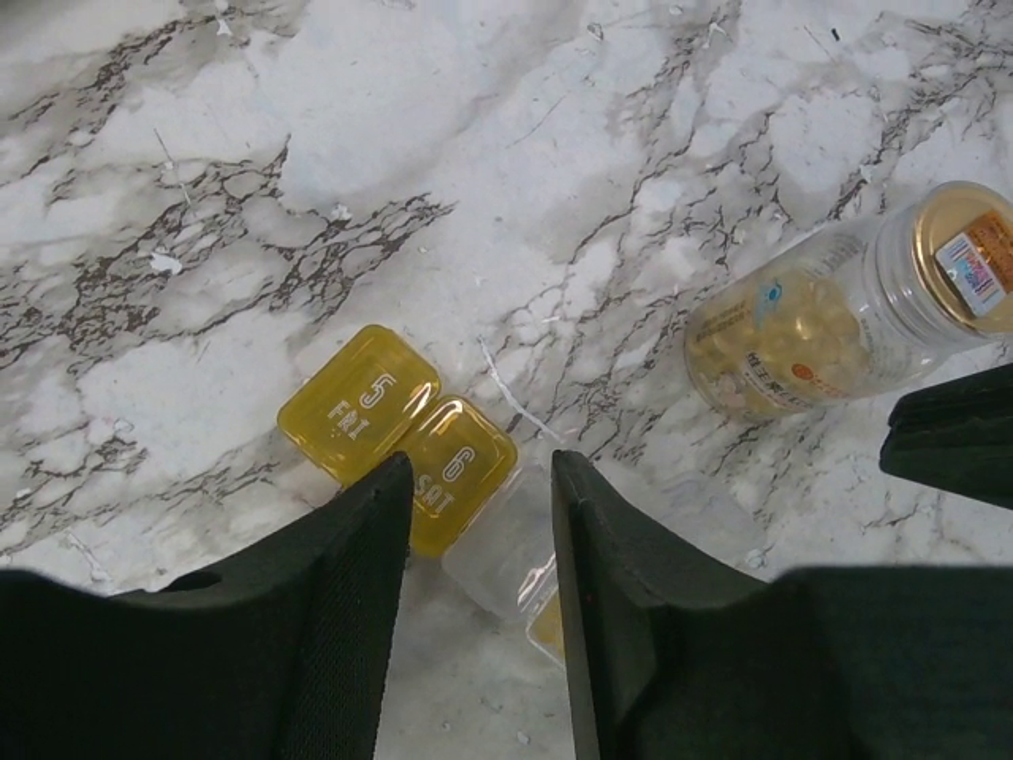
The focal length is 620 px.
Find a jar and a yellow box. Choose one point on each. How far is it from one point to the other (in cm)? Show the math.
Jar: pixel (860, 309), depth ~ 15.5 cm
Yellow box: pixel (345, 418), depth ~ 16.6 cm
Difference across the image ~ 13.5 cm
Depth difference = 16.6 - 15.5 = 1.1 cm
Total distance = sqrt(difference across the image**2 + depth difference**2) = sqrt(13.5**2 + 1.1**2) = 13.5 cm
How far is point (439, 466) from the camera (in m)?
0.170
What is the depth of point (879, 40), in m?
0.289
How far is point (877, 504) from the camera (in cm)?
23.5
